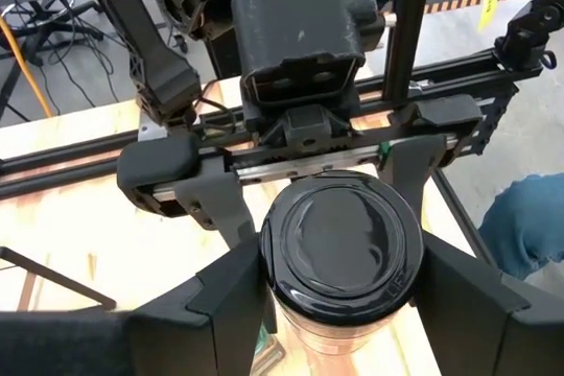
Only counting the approach direction, the green-lidded jar at pixel (267, 353) is forward of the fingertip plane by 8 in.
In the gripper frame, the vertical correction needed to align with the green-lidded jar at pixel (267, 353) is 10 in down.
Horizontally, the green-lidded jar at pixel (267, 353) is offset from the gripper to the left.
